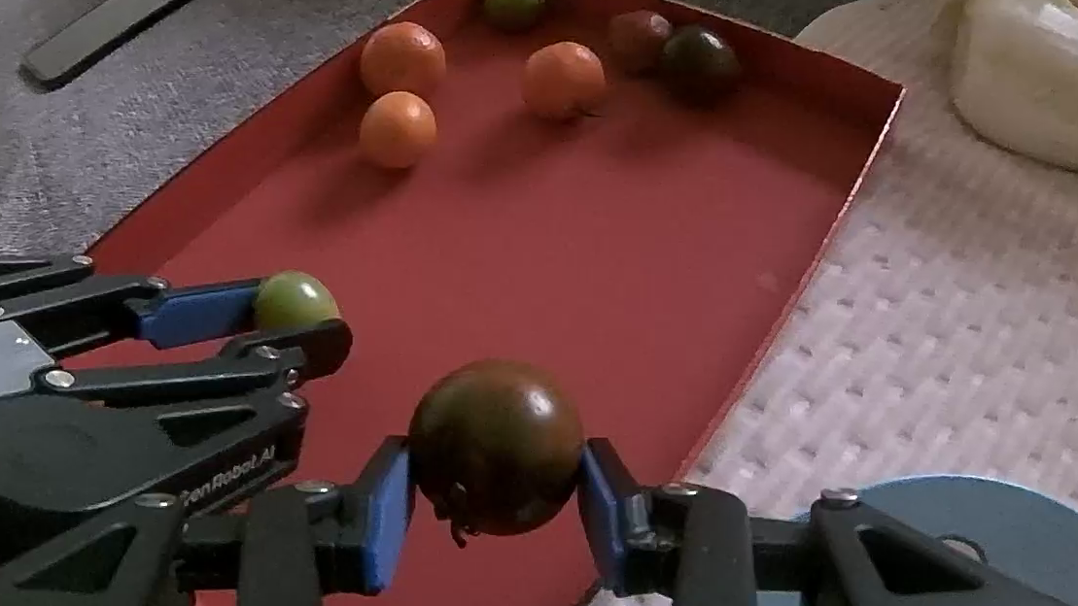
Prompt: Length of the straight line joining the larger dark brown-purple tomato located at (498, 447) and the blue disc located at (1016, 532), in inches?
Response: 7.1 in

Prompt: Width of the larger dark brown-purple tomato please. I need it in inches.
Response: 1.3 in

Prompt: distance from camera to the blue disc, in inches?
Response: 7.1 in

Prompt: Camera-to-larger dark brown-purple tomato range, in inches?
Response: 5.1 in

